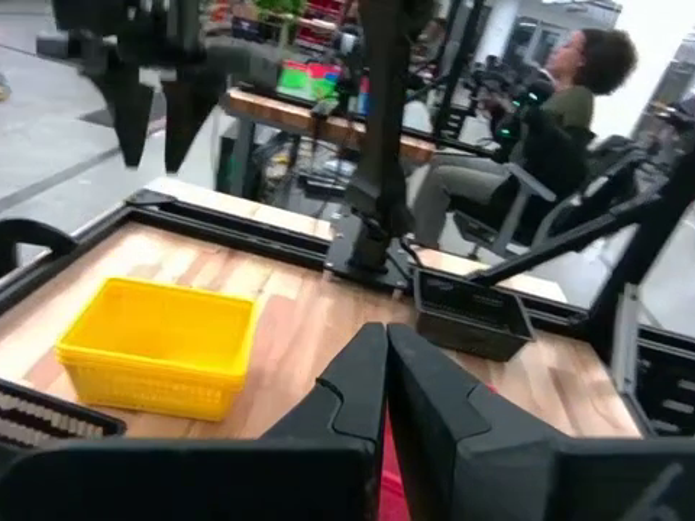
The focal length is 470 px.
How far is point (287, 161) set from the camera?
9.046 ft

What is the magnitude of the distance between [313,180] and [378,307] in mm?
2114

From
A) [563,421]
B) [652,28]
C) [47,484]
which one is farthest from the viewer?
[652,28]

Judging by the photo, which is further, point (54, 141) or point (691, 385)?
point (54, 141)

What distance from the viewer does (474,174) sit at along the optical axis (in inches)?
70.57

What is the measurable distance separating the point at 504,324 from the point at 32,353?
1.863 ft

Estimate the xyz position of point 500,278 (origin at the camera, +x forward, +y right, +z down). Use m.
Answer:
(0.682, 0.222, 0.026)

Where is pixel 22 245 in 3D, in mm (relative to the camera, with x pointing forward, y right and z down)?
(571, -399, -19)

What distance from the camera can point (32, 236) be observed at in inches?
21.68

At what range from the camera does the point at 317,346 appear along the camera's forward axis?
1.828 ft

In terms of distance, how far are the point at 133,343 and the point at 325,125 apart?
129.1cm

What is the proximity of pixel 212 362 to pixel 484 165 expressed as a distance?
153.3 centimetres

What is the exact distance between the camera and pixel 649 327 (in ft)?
2.469

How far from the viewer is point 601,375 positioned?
2.105ft

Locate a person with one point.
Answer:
[563,116]

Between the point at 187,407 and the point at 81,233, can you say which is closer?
the point at 187,407

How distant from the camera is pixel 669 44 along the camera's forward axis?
3967mm

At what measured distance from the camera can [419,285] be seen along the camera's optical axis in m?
0.662
